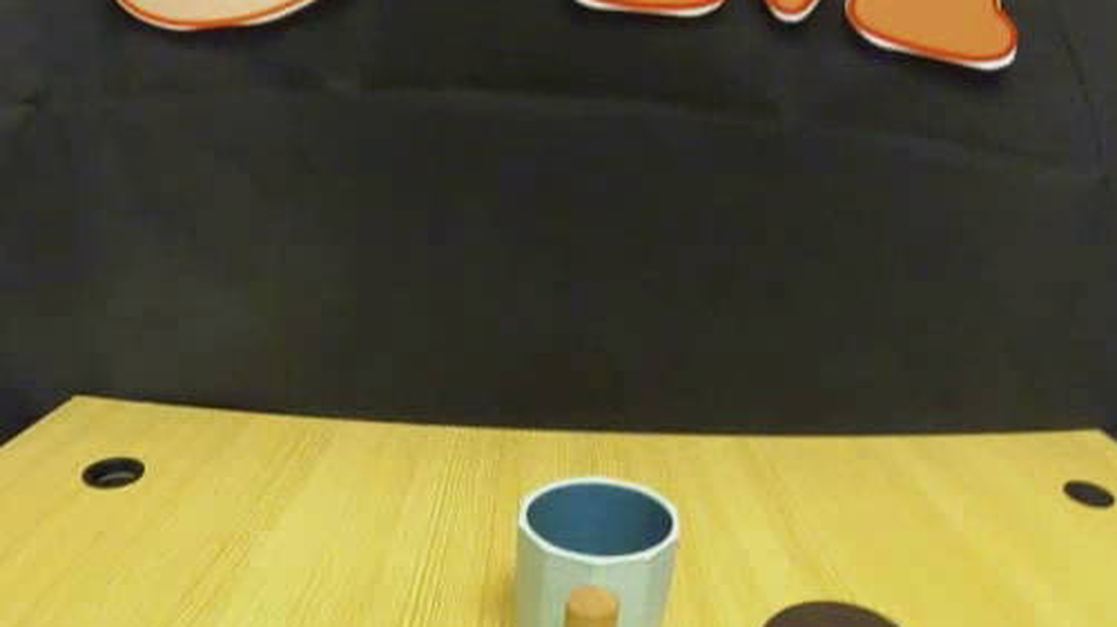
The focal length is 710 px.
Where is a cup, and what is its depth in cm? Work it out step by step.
Location: (596, 521)
Edge pixels: (515, 577), (669, 585)
Size in the image = √((669 - 515)² + (585 - 577)²) = 154 px
Actual size ≈ 7.4 cm
Distance from the camera = focal length · actual size / size in the image = 710 · 7.4 / 154 = 34.1 cm
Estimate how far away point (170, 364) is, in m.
0.59
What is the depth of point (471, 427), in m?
0.61
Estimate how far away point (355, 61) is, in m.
0.47
